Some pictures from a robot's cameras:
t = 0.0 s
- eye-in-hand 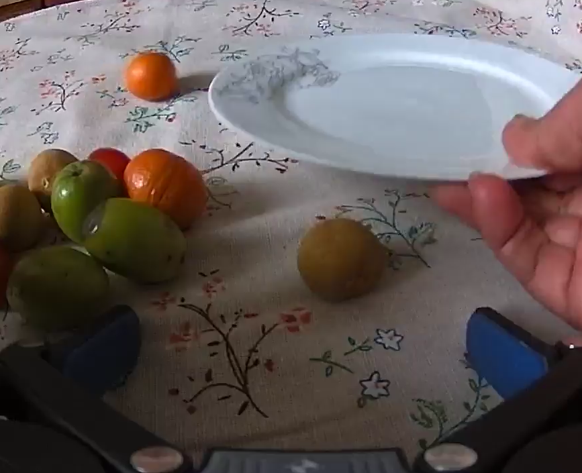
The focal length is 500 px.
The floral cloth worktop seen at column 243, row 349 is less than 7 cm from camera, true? No.
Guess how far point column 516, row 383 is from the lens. Approximately 10 cm.
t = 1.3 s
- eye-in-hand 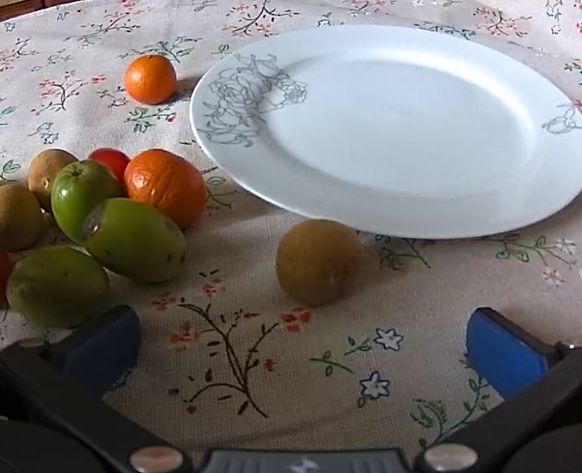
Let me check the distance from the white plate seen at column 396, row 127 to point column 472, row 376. Approximately 14 cm.
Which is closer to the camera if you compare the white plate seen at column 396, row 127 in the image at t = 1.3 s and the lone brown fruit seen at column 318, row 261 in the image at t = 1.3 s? The lone brown fruit.
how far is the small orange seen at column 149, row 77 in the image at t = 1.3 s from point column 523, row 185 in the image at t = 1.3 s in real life Approximately 20 cm.
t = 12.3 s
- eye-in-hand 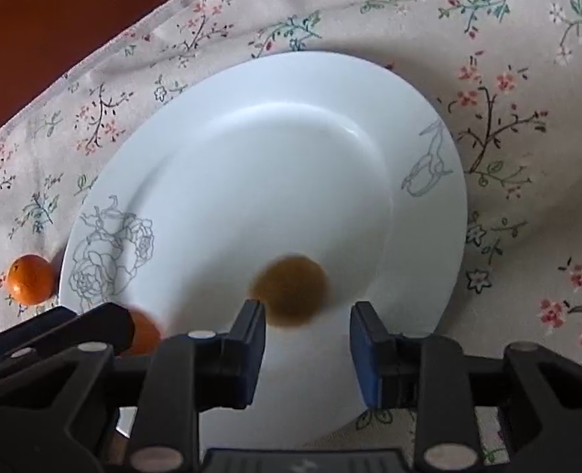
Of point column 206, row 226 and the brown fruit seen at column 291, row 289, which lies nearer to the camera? The brown fruit seen at column 291, row 289.
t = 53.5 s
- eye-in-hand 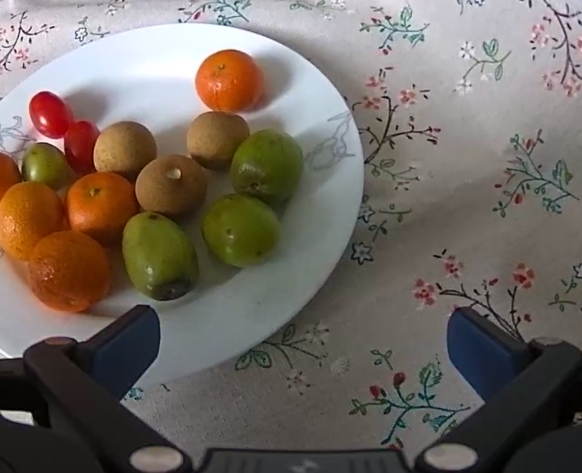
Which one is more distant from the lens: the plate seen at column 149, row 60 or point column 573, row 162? The plate seen at column 149, row 60.
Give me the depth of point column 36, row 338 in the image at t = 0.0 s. Approximately 15 cm.
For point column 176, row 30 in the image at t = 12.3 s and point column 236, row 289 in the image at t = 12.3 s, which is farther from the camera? Point column 176, row 30 in the image at t = 12.3 s.
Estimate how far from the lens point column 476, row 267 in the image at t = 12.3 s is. Approximately 18 cm.
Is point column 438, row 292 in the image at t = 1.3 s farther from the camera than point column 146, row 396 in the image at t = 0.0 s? Yes.
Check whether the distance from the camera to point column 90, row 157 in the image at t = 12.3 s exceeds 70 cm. No.
